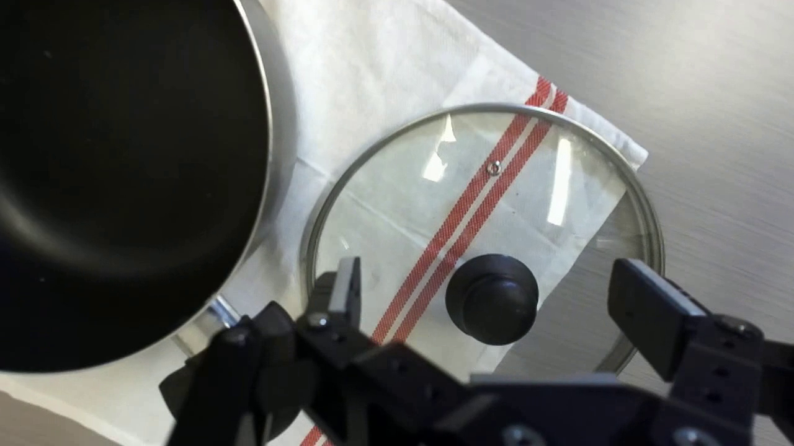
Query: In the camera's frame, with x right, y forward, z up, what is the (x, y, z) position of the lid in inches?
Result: [2.5, 12.4, 0.4]
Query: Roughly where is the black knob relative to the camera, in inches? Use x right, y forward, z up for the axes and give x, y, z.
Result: [2.3, 10.9, -1.5]
